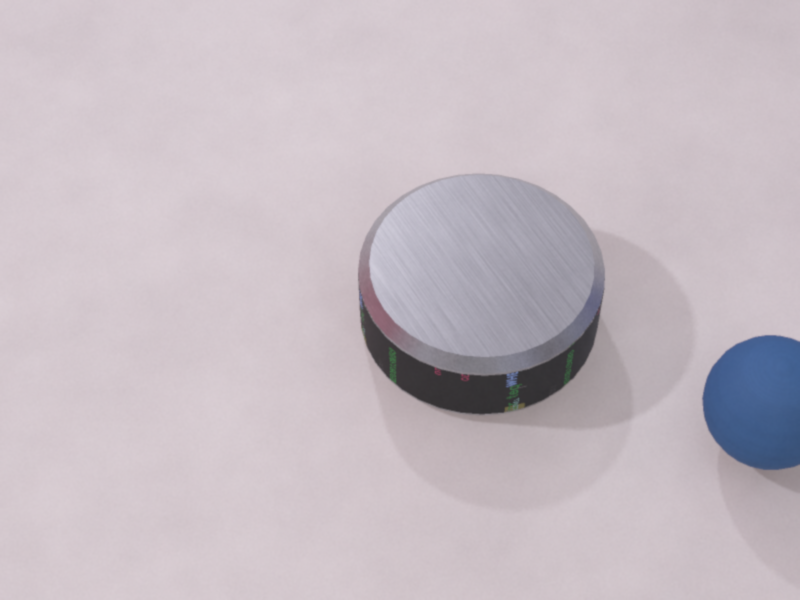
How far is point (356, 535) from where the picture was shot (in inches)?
20.56

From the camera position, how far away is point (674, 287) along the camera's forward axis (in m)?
0.578

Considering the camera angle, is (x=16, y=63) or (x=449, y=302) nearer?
(x=449, y=302)

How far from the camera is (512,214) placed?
55.4 cm

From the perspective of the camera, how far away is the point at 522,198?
1.830 feet

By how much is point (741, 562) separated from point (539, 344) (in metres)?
0.096

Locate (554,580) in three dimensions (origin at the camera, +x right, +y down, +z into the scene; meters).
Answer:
(0.050, 0.091, 0.513)

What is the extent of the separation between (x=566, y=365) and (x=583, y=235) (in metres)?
0.046

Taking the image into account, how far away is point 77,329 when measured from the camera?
1.869 feet

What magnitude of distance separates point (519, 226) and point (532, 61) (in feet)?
0.383

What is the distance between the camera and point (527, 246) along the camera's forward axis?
546mm

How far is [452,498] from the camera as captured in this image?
1.738 feet

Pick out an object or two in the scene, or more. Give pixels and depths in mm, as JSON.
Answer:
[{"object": "can", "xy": [480, 293], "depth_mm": 535}]

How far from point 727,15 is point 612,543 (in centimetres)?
24.9

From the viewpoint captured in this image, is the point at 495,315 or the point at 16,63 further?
the point at 16,63

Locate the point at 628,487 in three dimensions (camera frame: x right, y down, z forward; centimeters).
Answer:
(7.7, 6.3, 53.2)

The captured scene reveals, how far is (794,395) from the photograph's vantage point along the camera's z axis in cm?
50.2
